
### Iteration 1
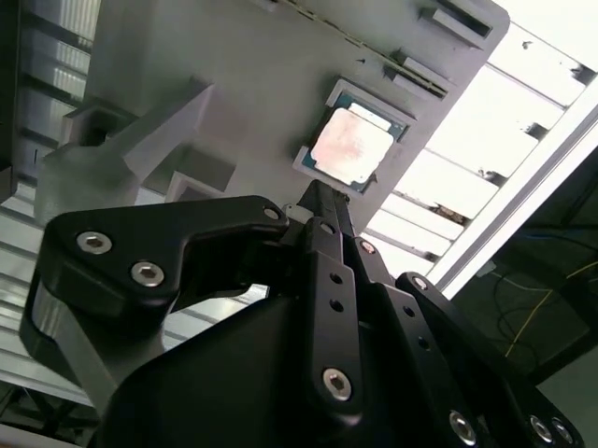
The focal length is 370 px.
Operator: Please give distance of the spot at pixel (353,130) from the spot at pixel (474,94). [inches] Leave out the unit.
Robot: 3.3

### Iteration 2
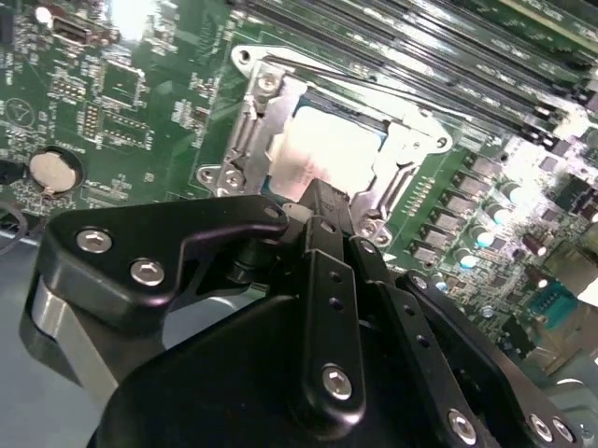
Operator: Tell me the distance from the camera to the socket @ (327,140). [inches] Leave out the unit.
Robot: 6.3
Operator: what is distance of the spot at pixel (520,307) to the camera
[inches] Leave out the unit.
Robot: 8.6
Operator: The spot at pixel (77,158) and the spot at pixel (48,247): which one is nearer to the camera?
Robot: spot at pixel (48,247)
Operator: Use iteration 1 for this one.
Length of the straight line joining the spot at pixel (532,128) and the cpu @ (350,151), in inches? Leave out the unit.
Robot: 5.0
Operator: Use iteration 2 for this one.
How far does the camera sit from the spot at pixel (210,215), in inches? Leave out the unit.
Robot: 3.9
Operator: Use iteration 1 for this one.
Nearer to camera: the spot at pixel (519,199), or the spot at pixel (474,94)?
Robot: spot at pixel (474,94)
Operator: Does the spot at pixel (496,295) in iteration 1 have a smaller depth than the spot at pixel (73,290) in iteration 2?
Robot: No
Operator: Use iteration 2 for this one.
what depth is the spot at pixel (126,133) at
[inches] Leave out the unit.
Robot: 6.6
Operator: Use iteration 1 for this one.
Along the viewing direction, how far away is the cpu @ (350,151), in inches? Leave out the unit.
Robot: 9.4
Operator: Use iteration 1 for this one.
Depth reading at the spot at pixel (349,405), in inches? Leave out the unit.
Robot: 2.4
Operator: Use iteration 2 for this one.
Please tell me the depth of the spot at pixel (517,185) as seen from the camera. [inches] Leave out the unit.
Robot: 6.9
